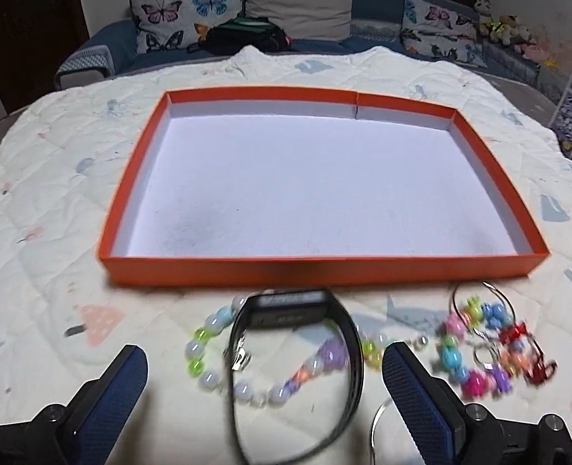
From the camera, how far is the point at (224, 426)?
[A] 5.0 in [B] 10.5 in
[A] 5.0 in
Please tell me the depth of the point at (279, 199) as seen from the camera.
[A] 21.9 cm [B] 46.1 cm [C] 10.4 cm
[A] 21.9 cm
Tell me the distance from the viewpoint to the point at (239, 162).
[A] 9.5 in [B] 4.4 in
[A] 9.5 in
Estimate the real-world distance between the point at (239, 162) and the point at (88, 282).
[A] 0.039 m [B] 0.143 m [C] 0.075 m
[B] 0.143 m
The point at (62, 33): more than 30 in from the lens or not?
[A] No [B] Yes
[B] Yes
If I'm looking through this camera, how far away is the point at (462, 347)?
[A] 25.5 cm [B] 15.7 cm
[B] 15.7 cm
